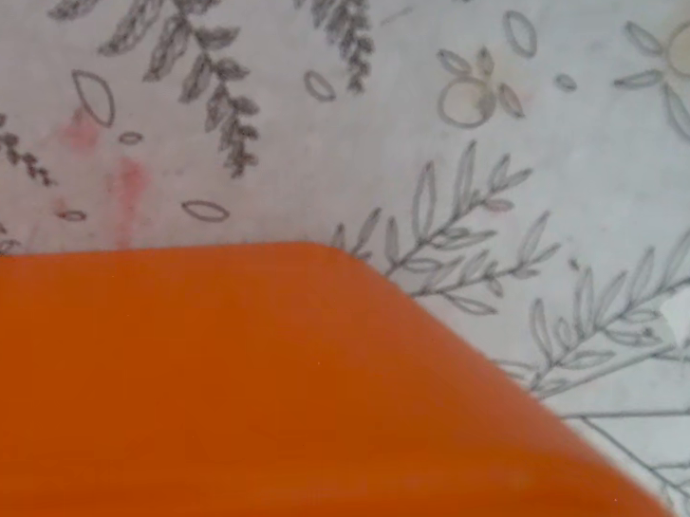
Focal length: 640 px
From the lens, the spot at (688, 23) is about 11.2 cm away.
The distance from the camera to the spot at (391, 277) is 10.7 cm.
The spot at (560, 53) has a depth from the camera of 10.6 cm.
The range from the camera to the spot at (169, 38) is 8.3 cm.
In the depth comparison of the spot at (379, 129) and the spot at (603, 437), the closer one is the spot at (379, 129).
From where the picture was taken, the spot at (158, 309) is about 7.2 cm away.
